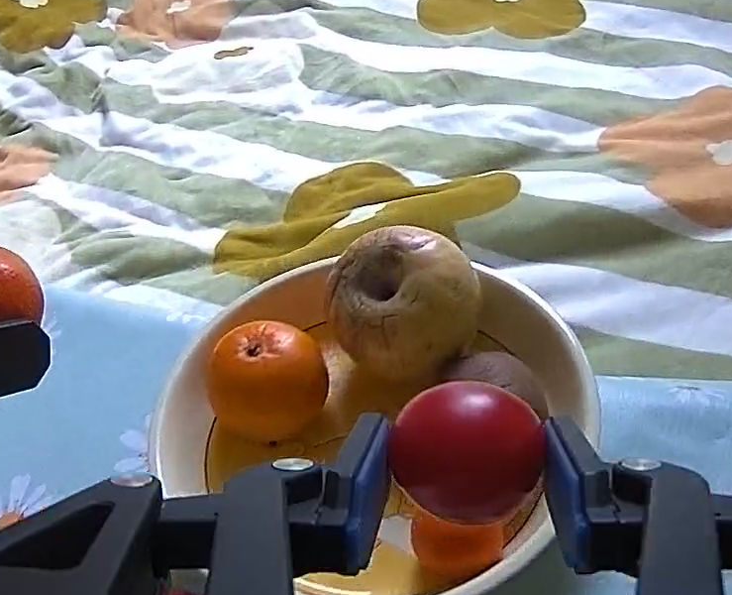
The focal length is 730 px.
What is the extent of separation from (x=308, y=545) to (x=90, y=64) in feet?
3.803

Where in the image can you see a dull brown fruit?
(501, 376)

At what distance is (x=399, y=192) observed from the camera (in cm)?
76.5

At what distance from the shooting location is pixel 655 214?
0.663 m

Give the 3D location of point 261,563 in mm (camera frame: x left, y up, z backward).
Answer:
(12, -29, -76)

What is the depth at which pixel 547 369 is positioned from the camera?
0.323 meters

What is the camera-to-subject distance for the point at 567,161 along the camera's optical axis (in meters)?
0.760

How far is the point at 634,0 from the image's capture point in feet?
3.221

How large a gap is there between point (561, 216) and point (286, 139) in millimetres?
371

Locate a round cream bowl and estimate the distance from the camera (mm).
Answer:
(575,370), 311 mm

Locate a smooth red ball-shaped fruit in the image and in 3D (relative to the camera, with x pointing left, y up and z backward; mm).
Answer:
(467, 452), at (-17, -27, -126)

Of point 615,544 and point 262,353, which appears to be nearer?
point 615,544

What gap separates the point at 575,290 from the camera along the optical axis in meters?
0.630

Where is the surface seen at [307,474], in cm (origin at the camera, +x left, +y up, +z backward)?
(0.9, -2.6, -10.7)

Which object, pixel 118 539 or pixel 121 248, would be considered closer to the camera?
pixel 118 539

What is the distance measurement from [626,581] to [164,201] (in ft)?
2.288

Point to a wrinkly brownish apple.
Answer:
(404, 302)

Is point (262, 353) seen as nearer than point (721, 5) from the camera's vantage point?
Yes

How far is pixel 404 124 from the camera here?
0.867 metres

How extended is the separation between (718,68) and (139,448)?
83.8cm

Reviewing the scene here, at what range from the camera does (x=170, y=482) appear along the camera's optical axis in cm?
30.5
